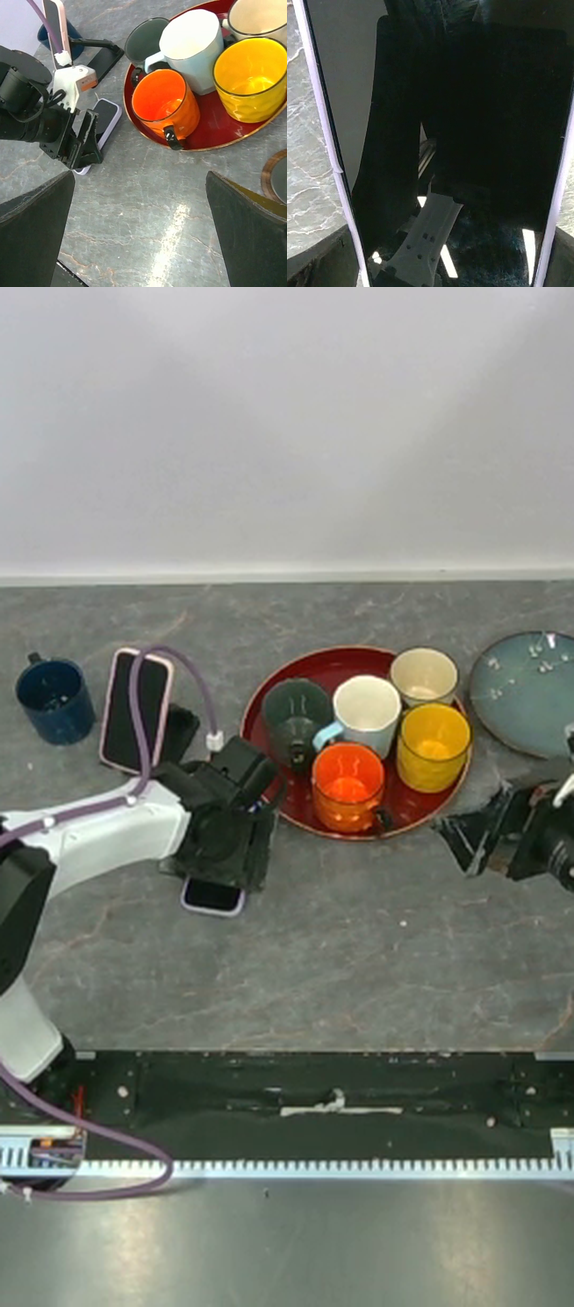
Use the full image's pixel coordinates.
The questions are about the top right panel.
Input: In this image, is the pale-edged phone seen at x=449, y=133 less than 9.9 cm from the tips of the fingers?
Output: Yes.
